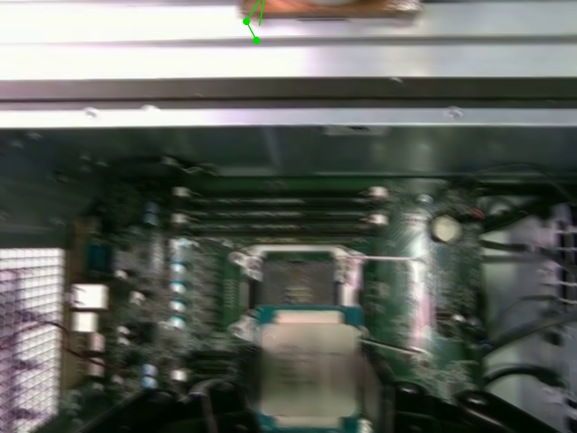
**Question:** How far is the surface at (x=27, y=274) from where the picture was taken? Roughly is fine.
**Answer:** Roughly 8 inches

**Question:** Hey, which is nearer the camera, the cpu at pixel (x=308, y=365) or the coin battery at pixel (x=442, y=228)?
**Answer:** The cpu

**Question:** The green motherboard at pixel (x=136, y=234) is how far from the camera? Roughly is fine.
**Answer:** Roughly 11 inches

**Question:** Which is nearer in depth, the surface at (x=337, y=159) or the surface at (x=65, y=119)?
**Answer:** The surface at (x=65, y=119)

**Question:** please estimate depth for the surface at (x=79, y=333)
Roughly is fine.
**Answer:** Roughly 10 inches

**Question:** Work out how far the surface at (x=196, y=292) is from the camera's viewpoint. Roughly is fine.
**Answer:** Roughly 11 inches

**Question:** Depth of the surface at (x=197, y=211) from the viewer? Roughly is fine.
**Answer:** Roughly 11 inches

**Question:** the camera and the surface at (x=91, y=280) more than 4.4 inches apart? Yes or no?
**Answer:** Yes

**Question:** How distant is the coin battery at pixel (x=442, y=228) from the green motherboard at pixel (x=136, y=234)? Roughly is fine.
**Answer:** Roughly 9 inches

